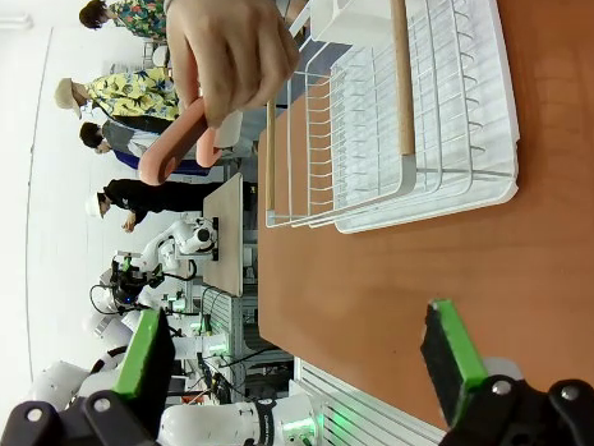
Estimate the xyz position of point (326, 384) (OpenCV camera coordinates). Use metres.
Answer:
(0.072, 0.400, 1.100)

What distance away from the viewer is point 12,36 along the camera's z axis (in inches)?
189.50

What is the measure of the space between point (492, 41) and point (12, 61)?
19.957ft

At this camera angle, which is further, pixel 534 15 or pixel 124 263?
pixel 124 263

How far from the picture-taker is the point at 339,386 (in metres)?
1.032

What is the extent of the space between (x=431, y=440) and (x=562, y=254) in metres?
0.441

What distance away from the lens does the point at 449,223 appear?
554mm

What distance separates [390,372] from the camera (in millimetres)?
661

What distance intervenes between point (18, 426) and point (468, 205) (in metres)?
0.488

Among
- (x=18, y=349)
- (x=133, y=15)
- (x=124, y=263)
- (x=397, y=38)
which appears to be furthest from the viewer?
(x=18, y=349)

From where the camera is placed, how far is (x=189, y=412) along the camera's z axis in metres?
1.043

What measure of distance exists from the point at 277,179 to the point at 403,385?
0.738 m

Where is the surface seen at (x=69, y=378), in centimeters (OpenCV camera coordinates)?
(-61.2, 42.5, 109.8)

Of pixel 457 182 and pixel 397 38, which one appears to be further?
pixel 457 182

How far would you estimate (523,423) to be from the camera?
3.52 inches

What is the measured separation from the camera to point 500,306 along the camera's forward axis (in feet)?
1.502

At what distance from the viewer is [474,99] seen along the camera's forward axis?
1.624 feet
